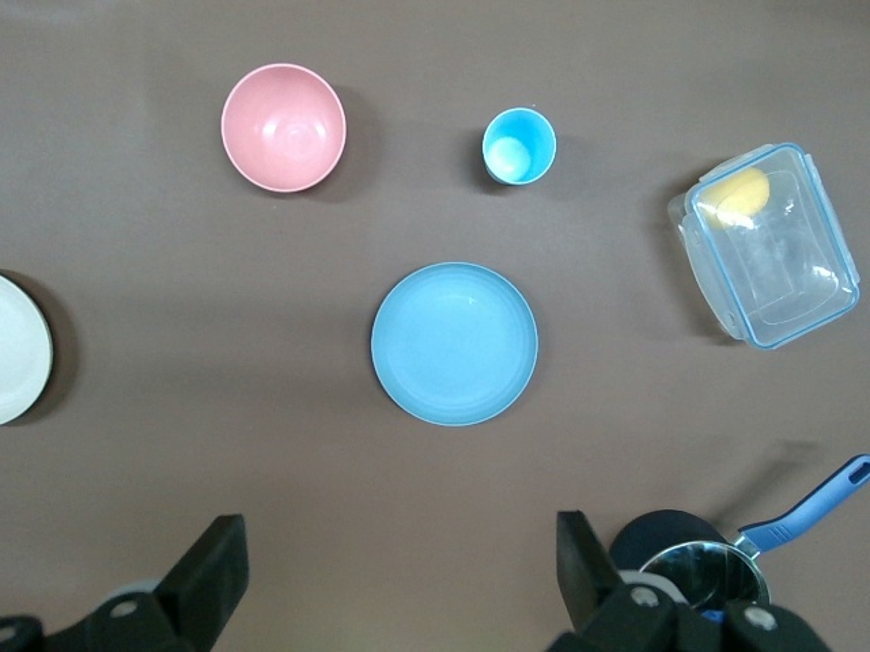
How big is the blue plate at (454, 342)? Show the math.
Real size ≈ 20.5 cm
Opposite edges: (370, 344), (538, 344)
Size in the image = 538 - 370 = 168 px
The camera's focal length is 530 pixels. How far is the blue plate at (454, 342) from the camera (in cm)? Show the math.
Distance from the camera = focal length * real size / size in the image = 530 * 20.5 / 168 = 64.7 cm
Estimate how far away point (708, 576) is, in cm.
63.9
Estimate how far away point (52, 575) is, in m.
0.69
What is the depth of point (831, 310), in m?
0.59
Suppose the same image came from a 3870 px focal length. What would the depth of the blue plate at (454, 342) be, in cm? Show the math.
Distance from the camera = focal length * real size / size in the image = 3870 * 20.5 / 168 = 472.2 cm
